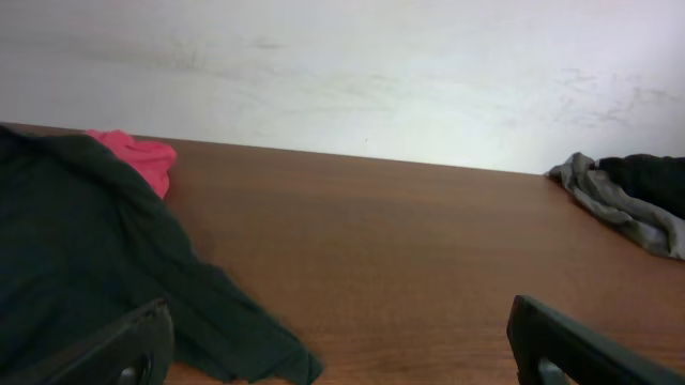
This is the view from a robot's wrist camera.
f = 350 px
**Question:** How far away from the fingertips is the black garment seen at x=96, y=251? Reply in plain English.
**Answer:** The gap from the gripper tips to the black garment seen at x=96, y=251 is around 0.296 meters.

